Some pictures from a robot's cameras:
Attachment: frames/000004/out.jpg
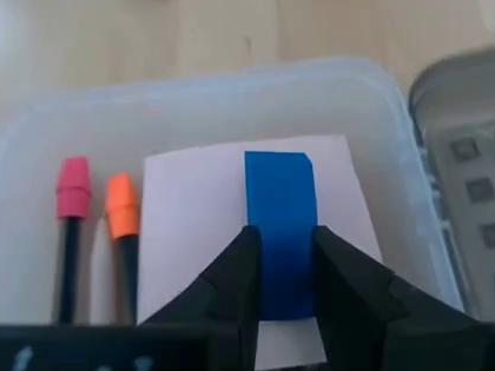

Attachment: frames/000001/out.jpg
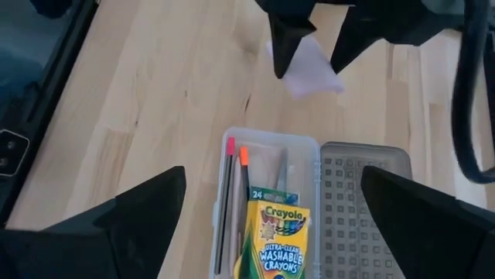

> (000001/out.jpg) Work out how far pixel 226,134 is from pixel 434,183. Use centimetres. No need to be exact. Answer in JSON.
{"result_cm": 37}
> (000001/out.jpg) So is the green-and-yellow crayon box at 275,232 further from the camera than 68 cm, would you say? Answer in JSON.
{"result": false}
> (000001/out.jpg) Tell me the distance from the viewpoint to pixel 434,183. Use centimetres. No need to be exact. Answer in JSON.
{"result_cm": 42}
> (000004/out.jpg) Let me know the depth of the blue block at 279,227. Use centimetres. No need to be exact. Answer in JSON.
{"result_cm": 10}
